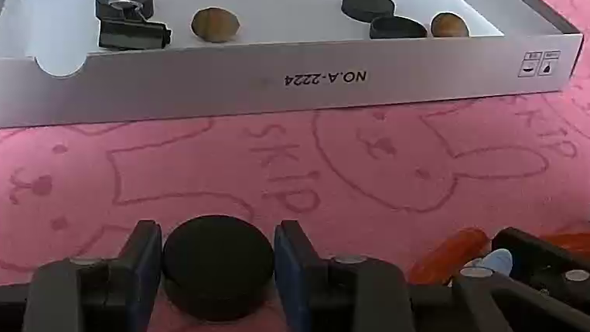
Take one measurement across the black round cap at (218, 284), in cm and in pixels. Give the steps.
True size: about 3.2 cm
Endpoints: (218, 215), (218, 323)
Size in pixels = 323 - 215 = 108 px
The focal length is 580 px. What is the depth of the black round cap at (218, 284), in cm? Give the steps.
Distance from the camera = focal length * true size / size in pixels = 580 * 3.2 / 108 = 17.2 cm
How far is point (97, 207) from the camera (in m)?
0.20
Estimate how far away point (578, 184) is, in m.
0.22
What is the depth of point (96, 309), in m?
0.10
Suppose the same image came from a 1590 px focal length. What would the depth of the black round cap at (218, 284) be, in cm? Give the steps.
Distance from the camera = focal length * true size / size in pixels = 1590 * 3.2 / 108 = 47.1 cm
